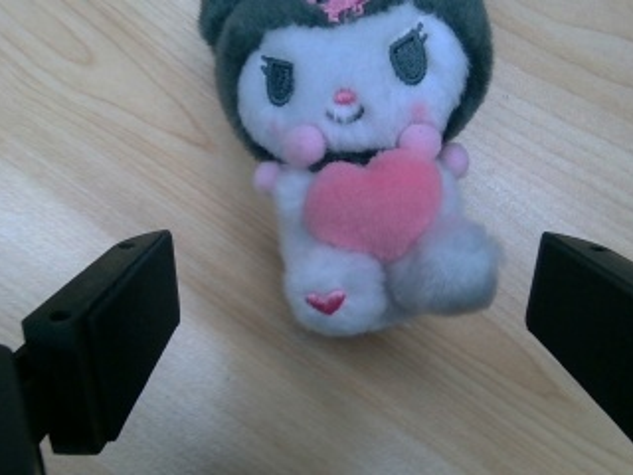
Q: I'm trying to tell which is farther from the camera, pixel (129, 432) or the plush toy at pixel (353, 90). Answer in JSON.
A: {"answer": "pixel (129, 432)"}
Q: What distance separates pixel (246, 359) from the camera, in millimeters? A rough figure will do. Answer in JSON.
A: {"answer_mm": 138}
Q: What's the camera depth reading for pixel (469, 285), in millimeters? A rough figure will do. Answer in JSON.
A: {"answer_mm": 92}
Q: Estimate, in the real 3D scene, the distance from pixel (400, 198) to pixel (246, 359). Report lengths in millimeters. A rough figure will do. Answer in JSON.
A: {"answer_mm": 77}
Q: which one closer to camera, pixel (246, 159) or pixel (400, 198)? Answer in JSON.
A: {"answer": "pixel (400, 198)"}
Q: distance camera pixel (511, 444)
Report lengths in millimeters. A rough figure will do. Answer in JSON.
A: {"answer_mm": 141}
